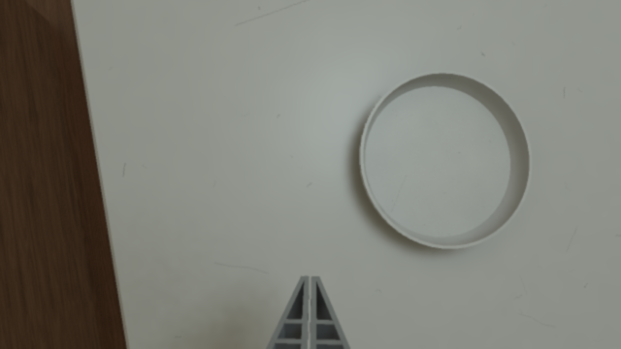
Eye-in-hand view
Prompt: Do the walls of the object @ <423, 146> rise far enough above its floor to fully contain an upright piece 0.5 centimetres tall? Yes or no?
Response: Yes.

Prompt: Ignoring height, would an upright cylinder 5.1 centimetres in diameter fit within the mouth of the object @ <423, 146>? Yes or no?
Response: Yes.

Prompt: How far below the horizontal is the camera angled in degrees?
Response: 82 deg.

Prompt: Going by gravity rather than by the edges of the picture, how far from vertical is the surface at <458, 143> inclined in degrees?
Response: 90 deg.

